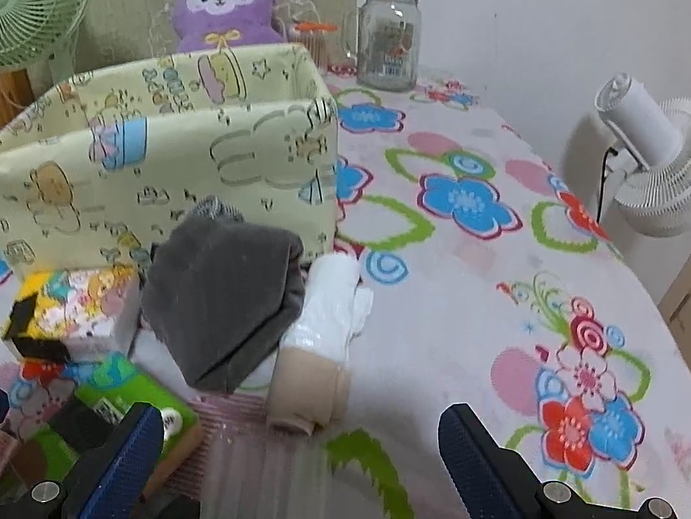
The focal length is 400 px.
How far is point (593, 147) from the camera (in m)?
0.620
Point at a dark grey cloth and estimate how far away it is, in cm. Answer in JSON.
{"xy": [221, 299], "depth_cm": 16.0}
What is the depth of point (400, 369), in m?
0.182
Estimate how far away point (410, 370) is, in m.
0.182
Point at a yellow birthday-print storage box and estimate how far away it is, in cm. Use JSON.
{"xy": [101, 167], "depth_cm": 15.8}
